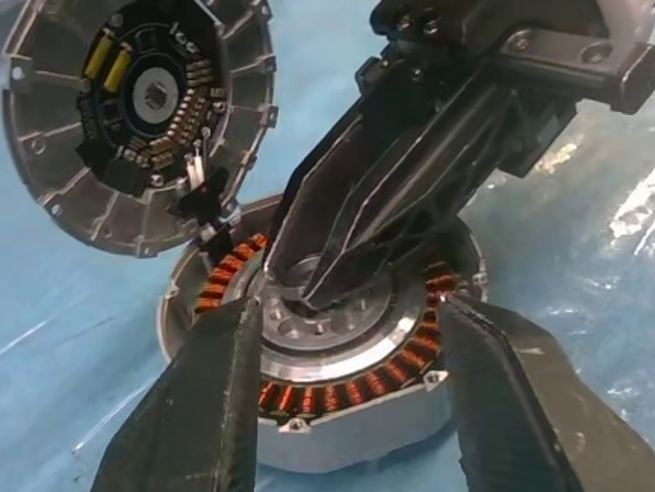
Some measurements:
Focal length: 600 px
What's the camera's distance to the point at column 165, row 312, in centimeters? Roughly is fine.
Somewhere near 17 cm.
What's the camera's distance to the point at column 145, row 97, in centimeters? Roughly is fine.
17 cm or so.
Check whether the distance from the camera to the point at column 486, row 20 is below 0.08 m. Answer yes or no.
No.
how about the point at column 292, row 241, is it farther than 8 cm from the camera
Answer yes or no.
Yes.
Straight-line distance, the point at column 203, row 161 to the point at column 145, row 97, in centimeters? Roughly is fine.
Best guess: 3 cm.
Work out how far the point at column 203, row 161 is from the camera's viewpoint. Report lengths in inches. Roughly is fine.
Maybe 7 in.
